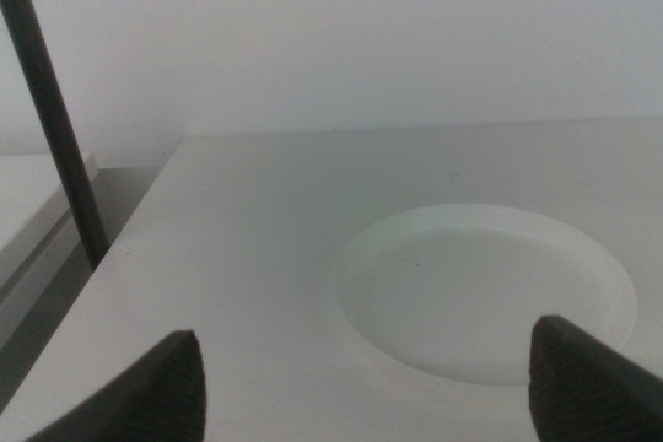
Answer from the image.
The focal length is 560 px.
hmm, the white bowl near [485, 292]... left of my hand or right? Right
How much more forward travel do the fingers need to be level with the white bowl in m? About 0.235 m
